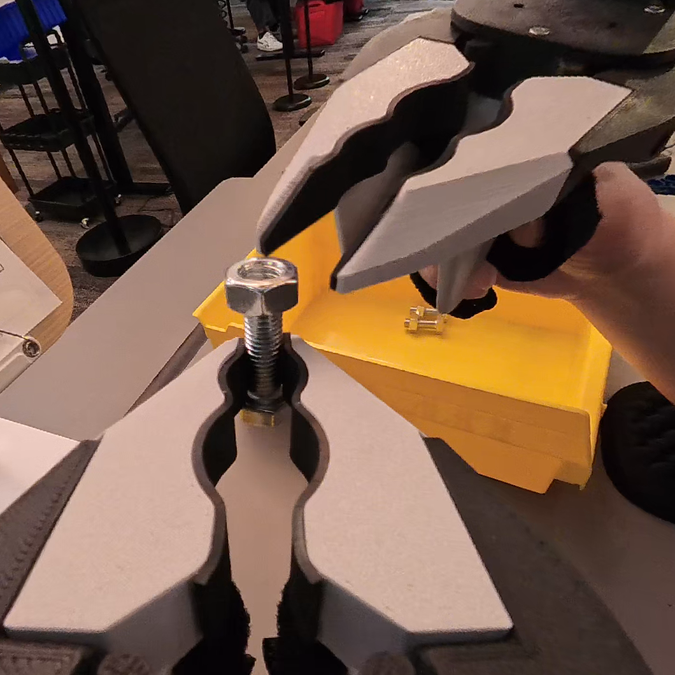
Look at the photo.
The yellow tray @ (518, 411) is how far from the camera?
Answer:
13 inches
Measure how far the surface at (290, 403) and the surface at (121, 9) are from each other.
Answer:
39 inches
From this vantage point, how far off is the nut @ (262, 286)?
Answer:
4 inches
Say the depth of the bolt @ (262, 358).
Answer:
5 inches
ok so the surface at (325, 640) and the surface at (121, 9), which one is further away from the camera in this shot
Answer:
The surface at (121, 9)
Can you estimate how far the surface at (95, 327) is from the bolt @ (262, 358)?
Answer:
20 inches
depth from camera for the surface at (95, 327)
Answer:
22 inches
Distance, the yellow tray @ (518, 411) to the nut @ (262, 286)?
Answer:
10 inches
